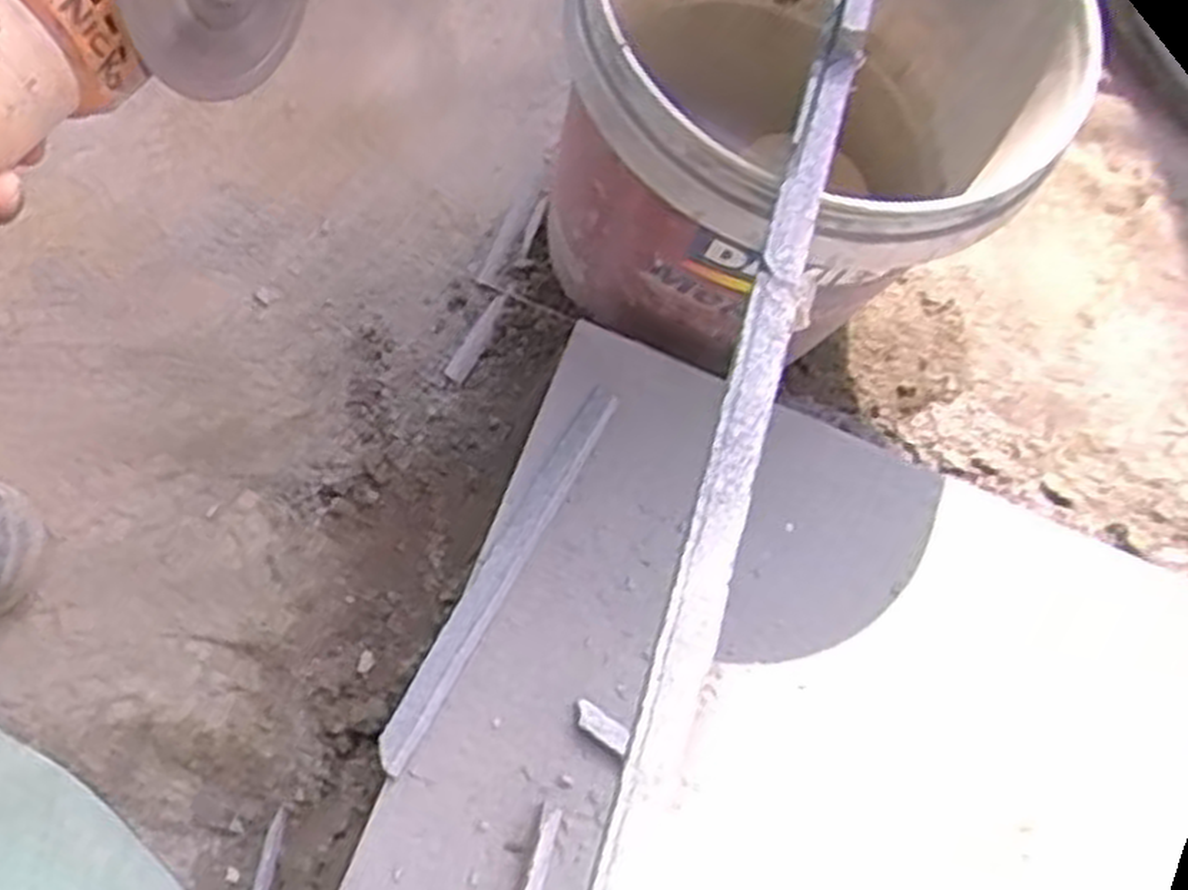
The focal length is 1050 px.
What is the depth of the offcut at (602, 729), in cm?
60.9
